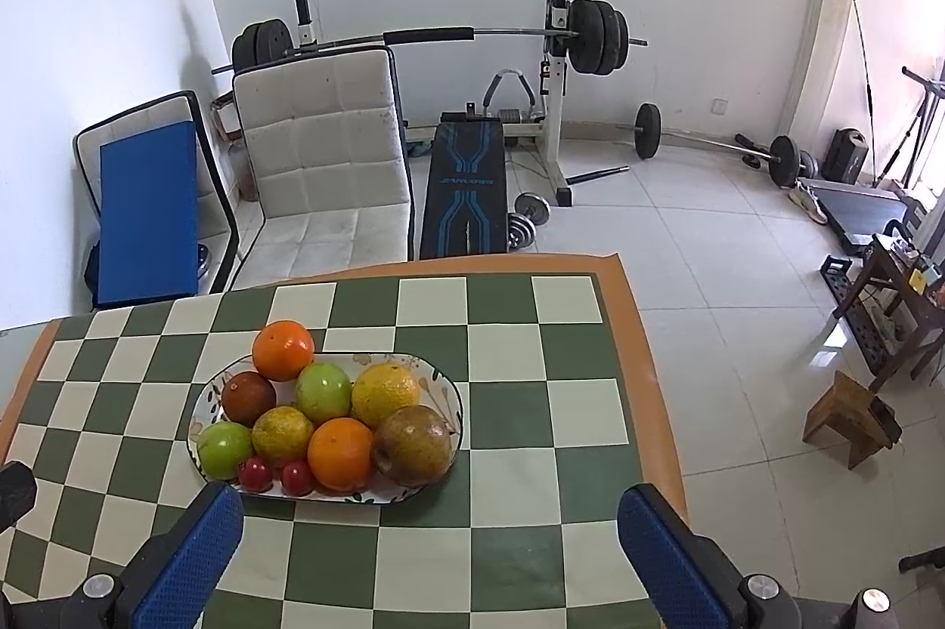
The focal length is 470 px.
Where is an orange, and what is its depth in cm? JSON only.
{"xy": [341, 446], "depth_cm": 38.3}
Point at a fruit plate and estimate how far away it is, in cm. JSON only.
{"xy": [438, 391], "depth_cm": 45.0}
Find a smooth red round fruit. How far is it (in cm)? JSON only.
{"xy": [295, 476], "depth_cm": 38.4}
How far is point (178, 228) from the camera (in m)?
0.980
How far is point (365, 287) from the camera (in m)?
0.571
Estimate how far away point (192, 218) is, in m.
0.994
